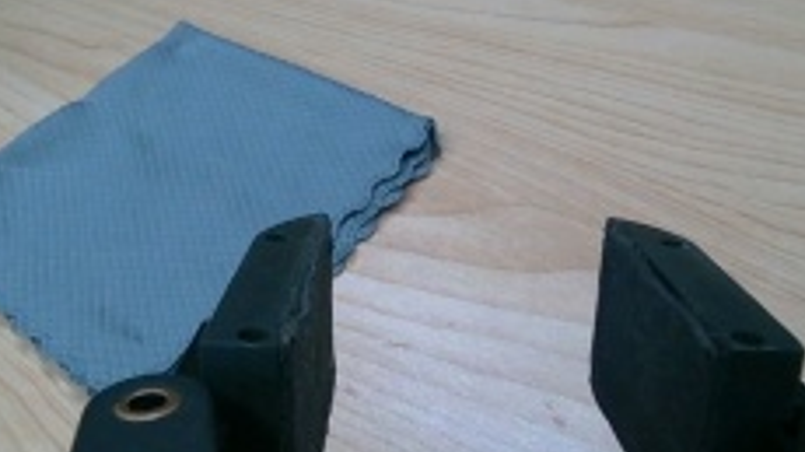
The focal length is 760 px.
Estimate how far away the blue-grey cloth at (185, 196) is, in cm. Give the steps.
Actual size ≈ 11.9 cm
Edges: (9, 317), (344, 88)
Apparent size = √((344 - 9)² + (317 - 88)²) = 406 px
Depth = focal length · actual size / apparent size = 760 · 11.9 / 406 = 22.3 cm
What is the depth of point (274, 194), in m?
0.22
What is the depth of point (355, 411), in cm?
17.3
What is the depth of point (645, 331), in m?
0.09
